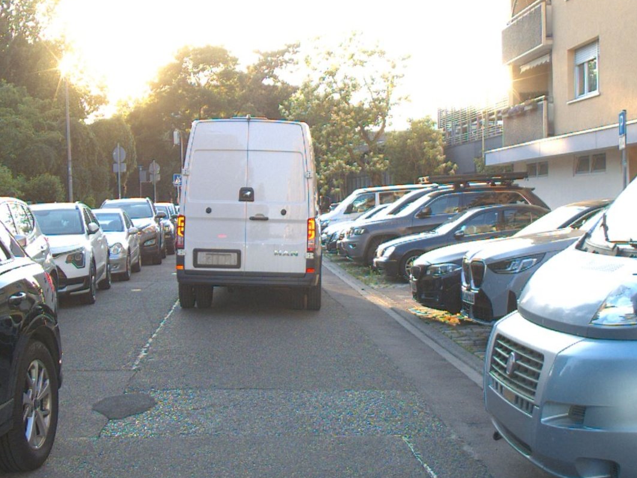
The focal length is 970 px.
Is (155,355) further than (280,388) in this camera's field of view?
Yes

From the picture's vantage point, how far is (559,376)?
4770 millimetres

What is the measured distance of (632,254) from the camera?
529cm

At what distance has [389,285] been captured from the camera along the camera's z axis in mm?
18786

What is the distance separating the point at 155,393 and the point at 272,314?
5.47 meters

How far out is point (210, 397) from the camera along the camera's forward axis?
7.84 m

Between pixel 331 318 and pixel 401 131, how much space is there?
6589 centimetres

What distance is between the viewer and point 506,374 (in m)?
5.50

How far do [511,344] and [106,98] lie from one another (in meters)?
67.2

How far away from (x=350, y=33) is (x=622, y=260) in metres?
62.6

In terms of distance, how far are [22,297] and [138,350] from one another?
4.93 meters

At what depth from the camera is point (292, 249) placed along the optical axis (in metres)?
12.9

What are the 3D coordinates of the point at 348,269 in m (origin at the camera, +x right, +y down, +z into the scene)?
(0.70, 0.69, 23.36)

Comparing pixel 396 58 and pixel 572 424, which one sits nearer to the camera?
pixel 572 424

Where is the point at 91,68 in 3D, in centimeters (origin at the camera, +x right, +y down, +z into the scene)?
(-1643, -1169, 6888)

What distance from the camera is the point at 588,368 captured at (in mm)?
4583

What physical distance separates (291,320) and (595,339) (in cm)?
815

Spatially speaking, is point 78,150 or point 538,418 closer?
point 538,418

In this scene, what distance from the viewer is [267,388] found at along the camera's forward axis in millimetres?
8091

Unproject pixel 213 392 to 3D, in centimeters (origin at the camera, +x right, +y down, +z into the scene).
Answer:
(-86, 119, 794)

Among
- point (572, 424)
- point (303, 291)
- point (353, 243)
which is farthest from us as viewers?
point (353, 243)

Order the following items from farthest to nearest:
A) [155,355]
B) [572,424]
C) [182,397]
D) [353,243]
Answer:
[353,243] → [155,355] → [182,397] → [572,424]

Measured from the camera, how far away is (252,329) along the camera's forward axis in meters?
11.8
